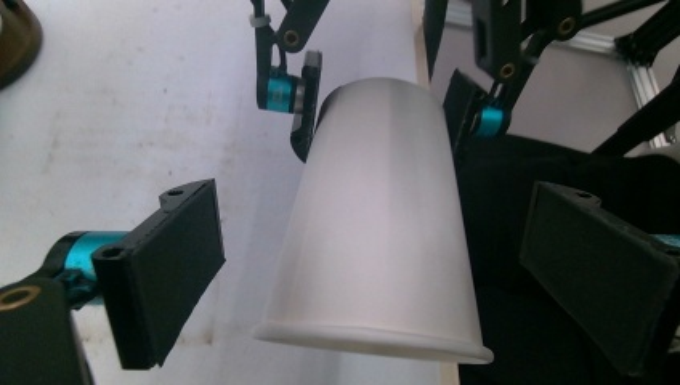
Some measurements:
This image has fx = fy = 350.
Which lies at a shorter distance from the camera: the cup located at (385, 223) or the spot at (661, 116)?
The cup located at (385, 223)
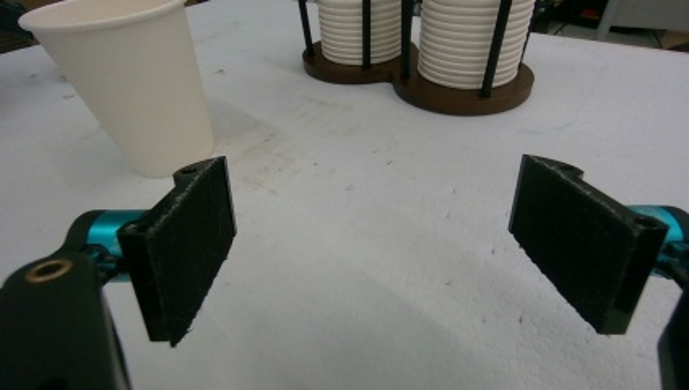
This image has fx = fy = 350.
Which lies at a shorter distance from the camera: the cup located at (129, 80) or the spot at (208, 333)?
The spot at (208, 333)
